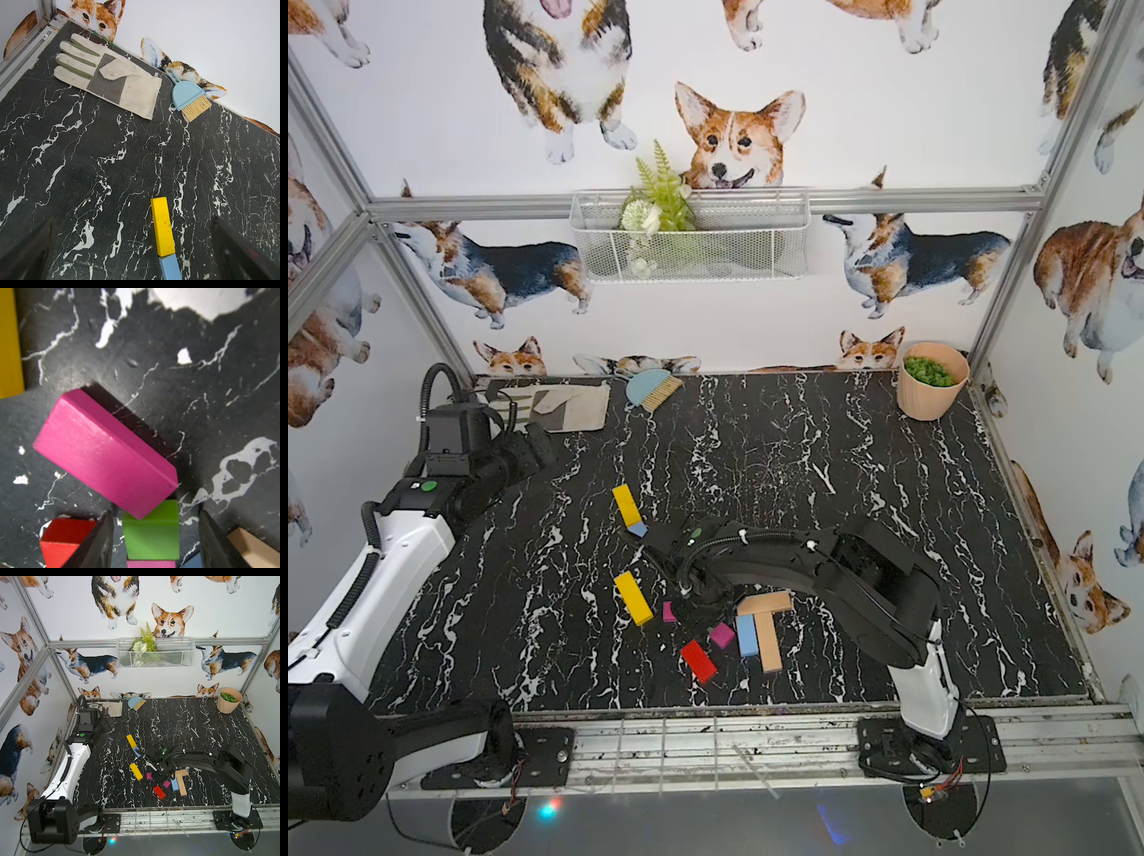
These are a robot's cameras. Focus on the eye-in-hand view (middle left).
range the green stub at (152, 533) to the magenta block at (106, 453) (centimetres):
5
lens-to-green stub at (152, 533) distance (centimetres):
8
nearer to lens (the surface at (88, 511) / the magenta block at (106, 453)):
magenta block at (106, 453)
